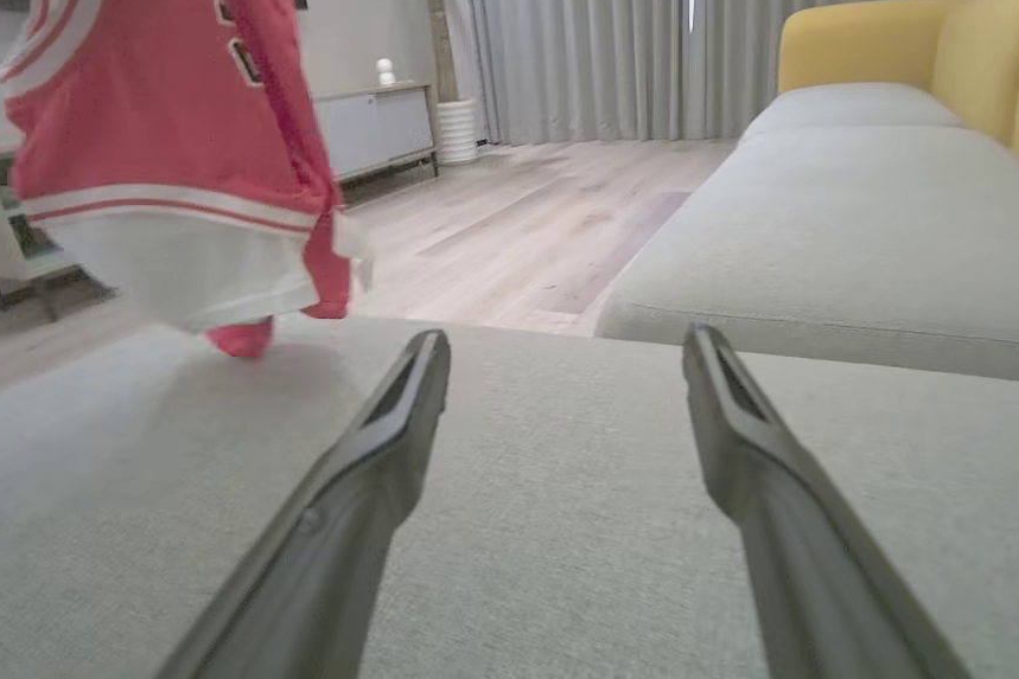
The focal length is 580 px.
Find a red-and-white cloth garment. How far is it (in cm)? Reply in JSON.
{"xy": [155, 63], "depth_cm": 30.9}
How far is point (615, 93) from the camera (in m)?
3.711
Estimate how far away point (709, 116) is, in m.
3.527
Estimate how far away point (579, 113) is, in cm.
384.8
